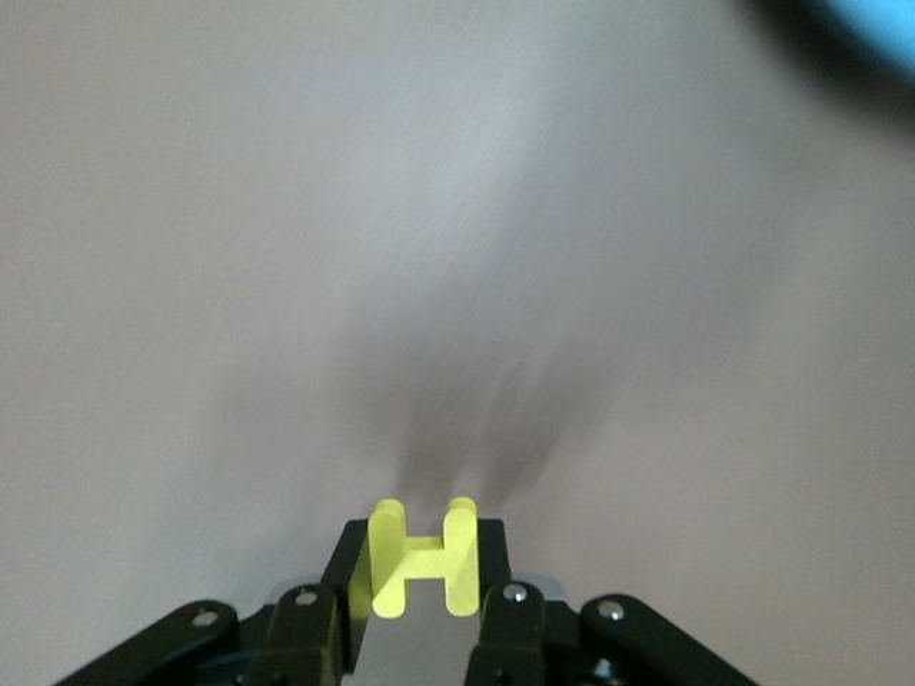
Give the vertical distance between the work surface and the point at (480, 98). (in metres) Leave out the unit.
0.000
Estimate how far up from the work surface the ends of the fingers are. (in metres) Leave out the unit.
0.029
